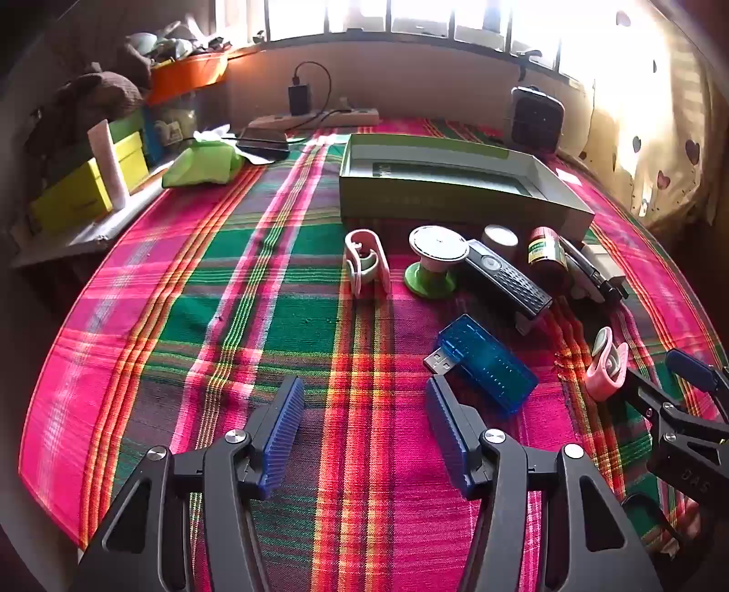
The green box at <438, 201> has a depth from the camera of 20 centimetres.
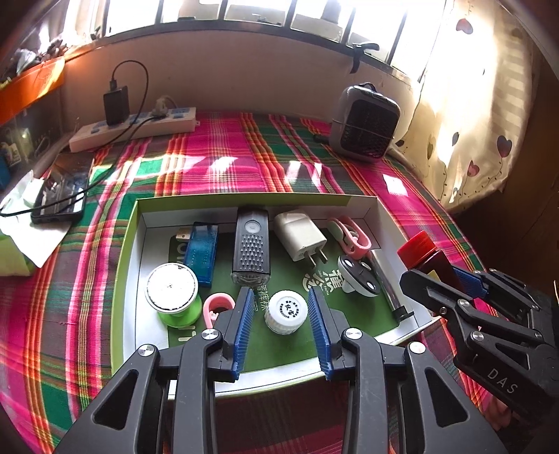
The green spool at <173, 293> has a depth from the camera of 11 centimetres.
